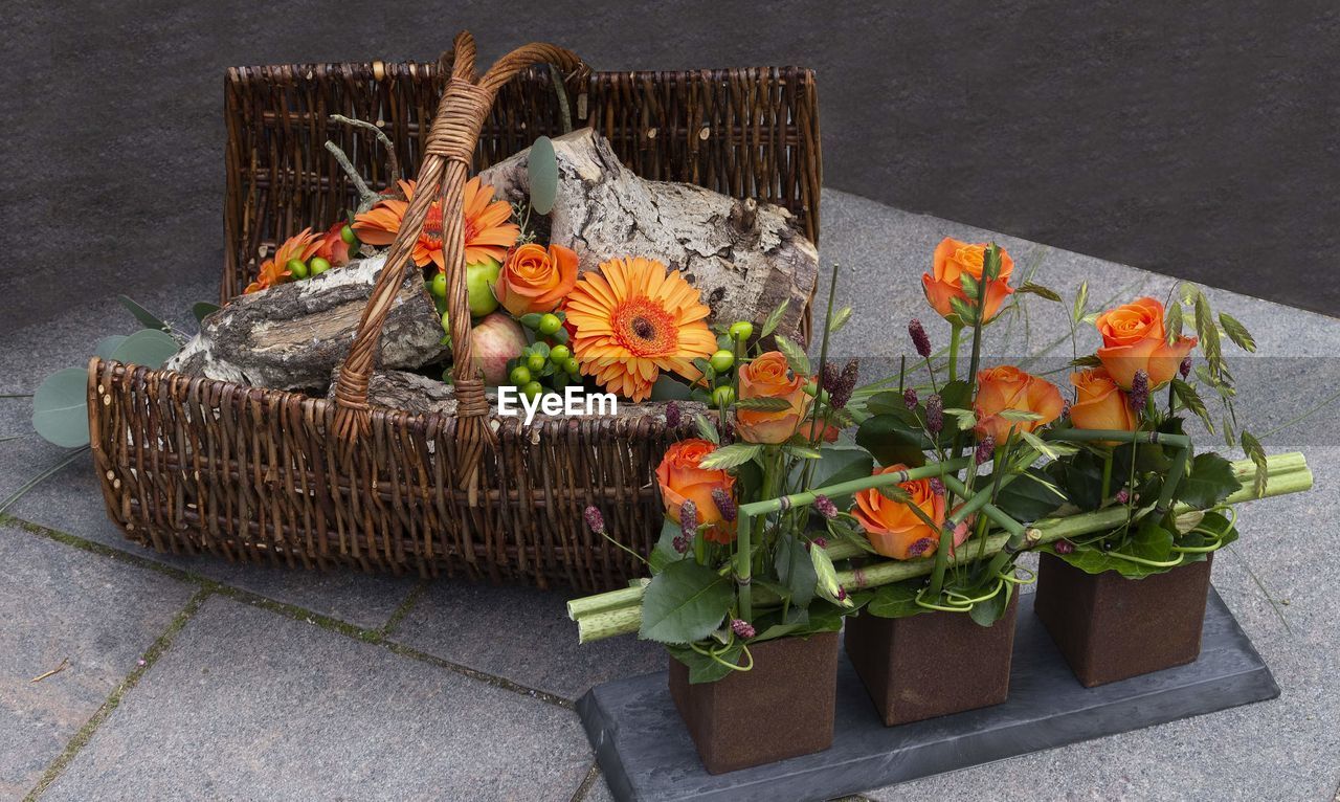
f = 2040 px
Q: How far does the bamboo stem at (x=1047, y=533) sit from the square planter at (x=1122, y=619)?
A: 0.3 ft
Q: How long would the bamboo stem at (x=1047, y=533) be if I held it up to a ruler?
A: 1.5 ft
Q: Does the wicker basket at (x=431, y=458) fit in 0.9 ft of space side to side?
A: nope
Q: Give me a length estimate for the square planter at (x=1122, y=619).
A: 0.4 ft
